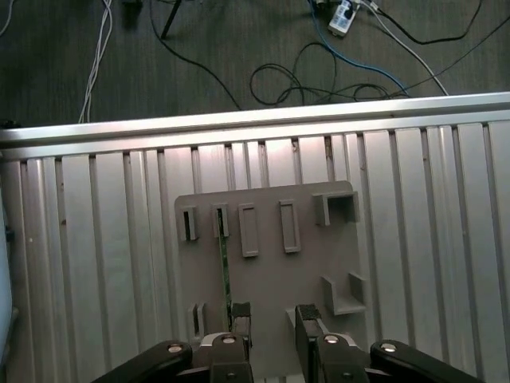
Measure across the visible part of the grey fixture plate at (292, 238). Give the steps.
Actual size ≈ 20.0 cm
Edge pixels: (183, 290), (358, 274)
Size in the image = √((358 - 183)² + (290 - 274)²) = 176 px
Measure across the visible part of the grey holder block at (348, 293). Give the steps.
Actual size ≈ 4.2 cm
Edge pixels: (323, 296), (363, 292)
Size in the image = √((363 - 323)² + (296 - 292)²) = 40 px
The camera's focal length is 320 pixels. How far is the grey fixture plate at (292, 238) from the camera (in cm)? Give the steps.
Distance = focal length · actual size / size in the image = 320 · 20.0 / 176 = 36.4 cm
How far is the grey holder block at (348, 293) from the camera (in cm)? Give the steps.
Distance = focal length · actual size / size in the image = 320 · 4.2 / 40 = 33.6 cm
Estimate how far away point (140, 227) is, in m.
0.367
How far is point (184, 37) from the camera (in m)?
1.228
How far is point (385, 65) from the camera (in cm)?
125.9
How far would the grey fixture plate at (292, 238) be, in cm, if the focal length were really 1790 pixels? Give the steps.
Distance = focal length · actual size / size in the image = 1790 · 20.0 / 176 = 203.4 cm
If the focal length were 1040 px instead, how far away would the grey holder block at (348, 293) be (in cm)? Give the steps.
Distance = focal length · actual size / size in the image = 1040 · 4.2 / 40 = 109.2 cm
